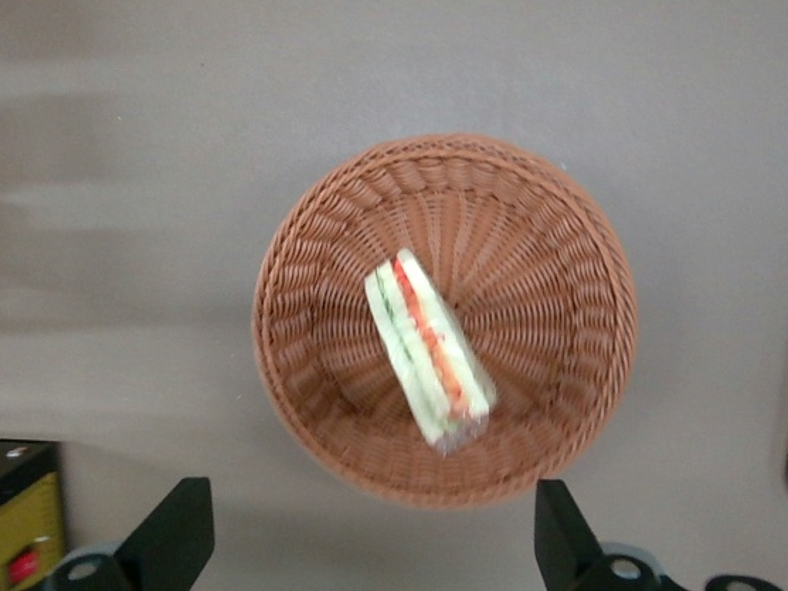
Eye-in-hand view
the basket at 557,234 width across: 11.5 in
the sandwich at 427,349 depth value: 15.1 in
